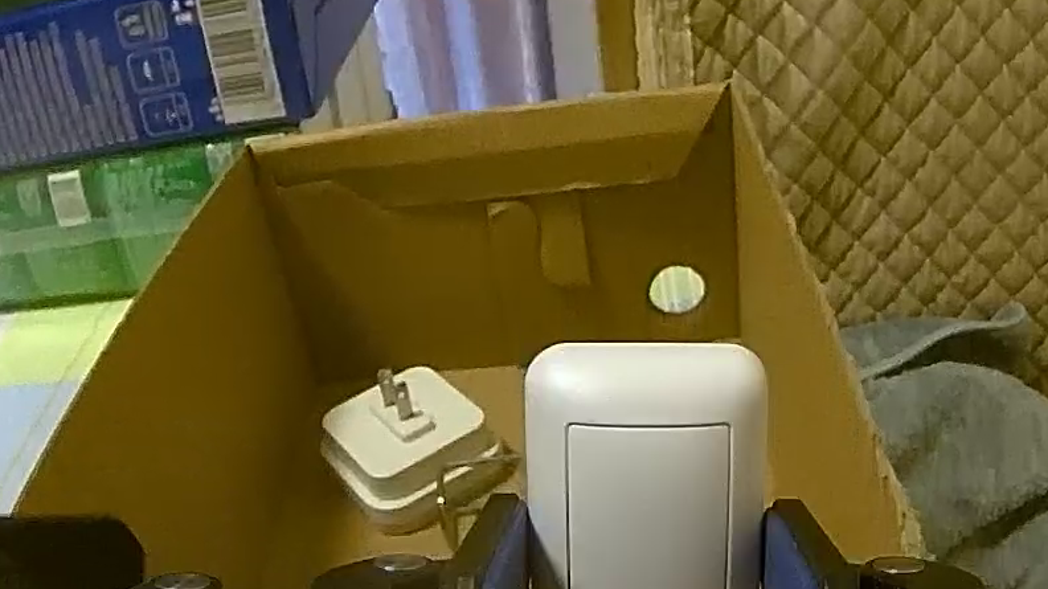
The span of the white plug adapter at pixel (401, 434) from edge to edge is 0.062 m.
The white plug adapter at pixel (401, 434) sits 0.382 m from the camera.
